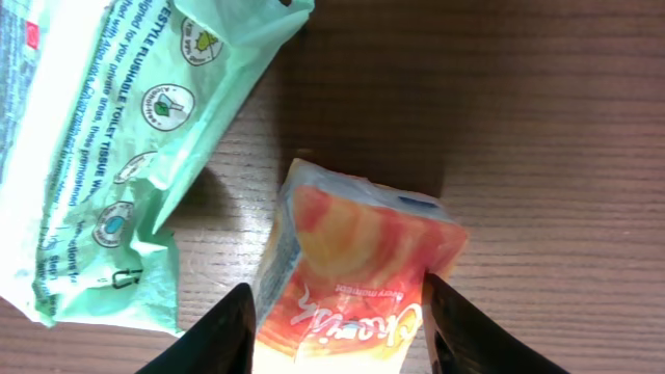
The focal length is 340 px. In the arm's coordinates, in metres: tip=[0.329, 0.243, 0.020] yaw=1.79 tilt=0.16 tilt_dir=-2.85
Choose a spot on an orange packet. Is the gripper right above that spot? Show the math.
Orange packet: at (357, 275)
Where the gripper would land: (328, 309)
Gap right in the image ≈ 0.007 m
Gap up in the image ≈ 0.013 m
Image right, in the arm's axes = (cos(yaw), sin(yaw)) = (cos(1.79), sin(1.79)) = (-0.217, 0.976)
Image up, in the arm's axes = (-sin(yaw), cos(yaw)) = (-0.976, -0.217)
Move = gap right × image right + gap up × image up = 0.007 × (-0.217, 0.976) + 0.013 × (-0.976, -0.217) = (-0.014, 0.004) m
New position = tip + move = (0.329, 0.243) + (-0.014, 0.004) = (0.315, 0.247) m
Length of the move = √((-0.014)² + 0.004²) = 0.015 m
Lined up (within 0.02 m)? 0.015 < 0.02, so yes
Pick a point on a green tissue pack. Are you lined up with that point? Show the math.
Green tissue pack: at (125, 156)
Where the gripper would land: (328, 309)
Gap right in the image ≈ -0.047 m
Gap up in the image ≈ 0.044 m
Image right, in the arm's axes = (cos(yaw), sin(yaw)) = (cos(1.79), sin(1.79)) = (-0.217, 0.976)
Image up, in the arm's axes = (-sin(yaw), cos(yaw)) = (-0.976, -0.217)
Move = gap right × image right + gap up × image up = -0.047 × (-0.217, 0.976) + 0.044 × (-0.976, -0.217) = (-0.033, -0.055) m
New position = tip + move = (0.329, 0.243) + (-0.033, -0.055) = (0.296, 0.188) m
Length of the move = √((-0.033)² + (-0.055)²) = 0.064 m
Lined up (within 0.02 m)? 0.064 ≥ 0.02, so no
